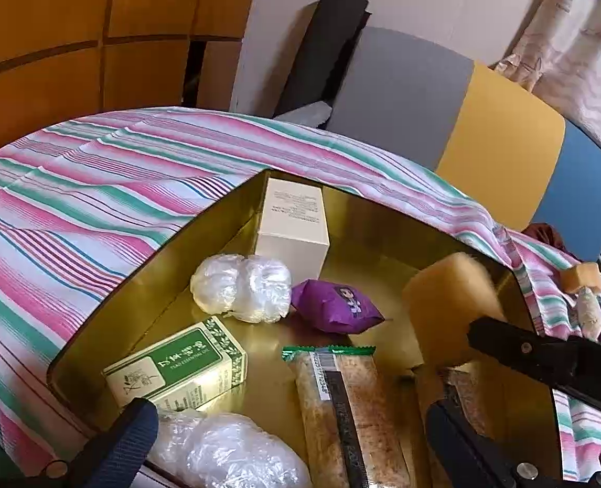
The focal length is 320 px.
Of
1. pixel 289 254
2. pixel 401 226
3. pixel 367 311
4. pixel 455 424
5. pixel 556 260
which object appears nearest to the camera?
pixel 455 424

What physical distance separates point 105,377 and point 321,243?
6.28 inches

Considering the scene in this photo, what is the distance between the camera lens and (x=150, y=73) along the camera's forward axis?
785 millimetres

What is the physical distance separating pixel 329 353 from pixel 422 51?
1.06m

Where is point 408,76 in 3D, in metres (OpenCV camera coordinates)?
(0.341, -0.551, 0.895)

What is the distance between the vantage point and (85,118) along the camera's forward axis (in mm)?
516

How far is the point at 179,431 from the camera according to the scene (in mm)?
106

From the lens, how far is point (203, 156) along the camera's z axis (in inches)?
16.81

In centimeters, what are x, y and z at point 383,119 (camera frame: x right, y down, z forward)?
(26.2, -40.8, 95.8)

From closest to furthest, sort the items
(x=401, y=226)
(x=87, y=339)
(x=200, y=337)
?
(x=87, y=339)
(x=200, y=337)
(x=401, y=226)

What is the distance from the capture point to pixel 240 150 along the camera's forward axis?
18.40 inches

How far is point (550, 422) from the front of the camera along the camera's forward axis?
5.49 inches

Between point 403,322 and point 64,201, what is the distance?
14.21 inches

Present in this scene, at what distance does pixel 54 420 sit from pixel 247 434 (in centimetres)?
11.8

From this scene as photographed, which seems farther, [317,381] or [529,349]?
[317,381]

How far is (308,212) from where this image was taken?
10.04 inches

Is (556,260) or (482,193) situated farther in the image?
(482,193)

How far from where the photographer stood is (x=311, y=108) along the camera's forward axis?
91.0cm

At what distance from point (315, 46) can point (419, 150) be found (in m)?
0.52

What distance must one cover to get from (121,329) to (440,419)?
0.16 meters

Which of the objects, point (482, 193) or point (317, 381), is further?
point (482, 193)

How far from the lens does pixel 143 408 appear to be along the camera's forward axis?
0.08 metres

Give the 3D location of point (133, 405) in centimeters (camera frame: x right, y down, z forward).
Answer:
(-5.4, 5.0, 8.3)
